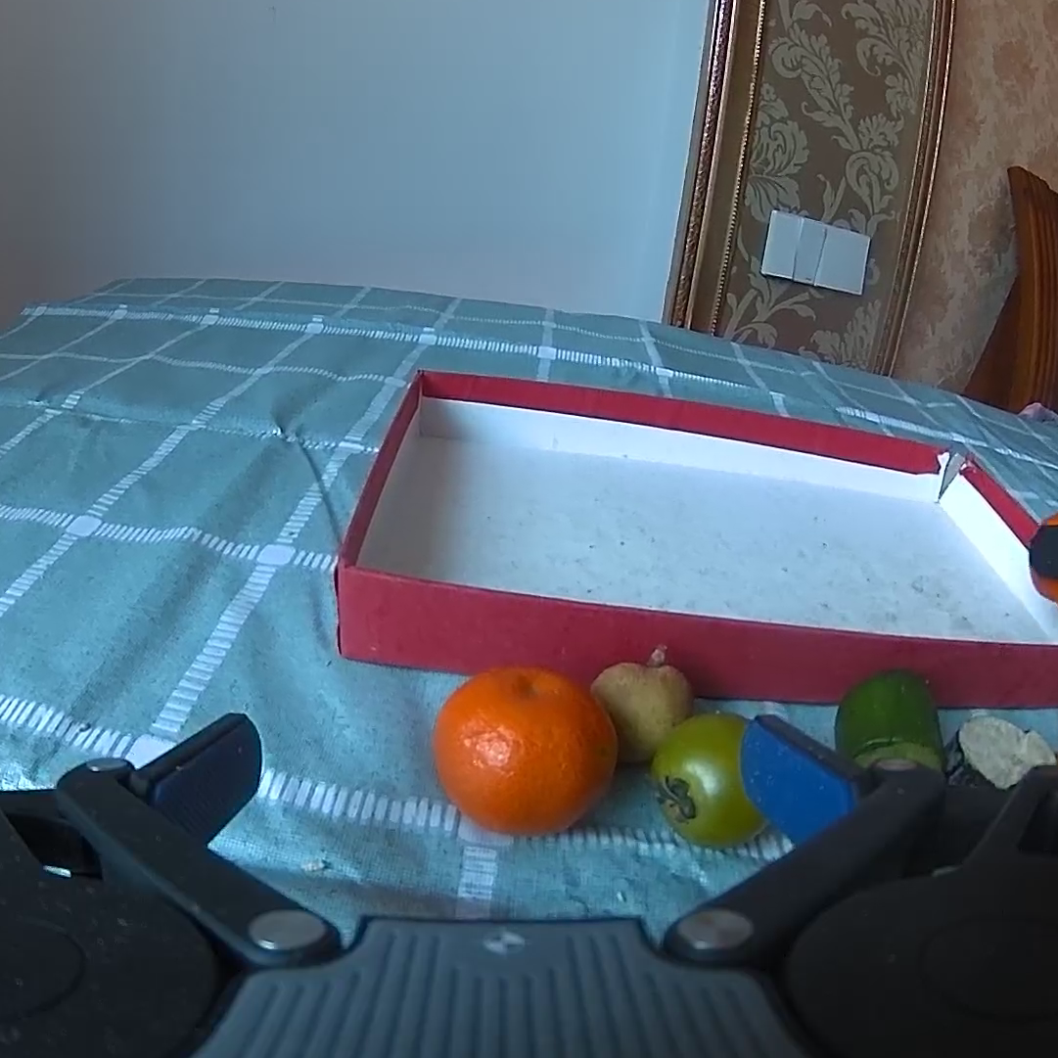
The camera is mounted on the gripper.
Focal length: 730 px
Rotate the picture 90 degrees clockwise. Does the green fruit located at (x=696, y=769) end up below or above the small orange located at (x=522, y=743)? Below.
If you pull the green fruit located at (x=696, y=769) toward the centre of the photo, on which side of it are you, right or left? Left.
